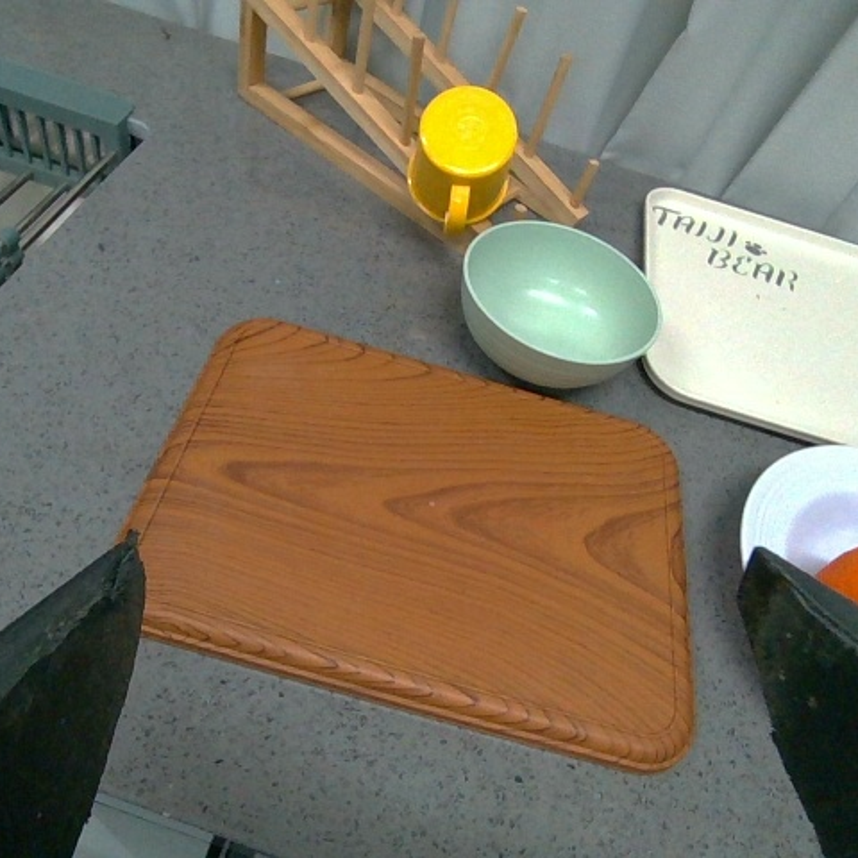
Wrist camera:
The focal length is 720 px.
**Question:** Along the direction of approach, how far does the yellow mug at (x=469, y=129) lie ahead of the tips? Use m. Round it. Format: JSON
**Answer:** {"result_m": 0.44}

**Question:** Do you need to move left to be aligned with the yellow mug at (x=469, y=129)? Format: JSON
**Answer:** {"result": false}

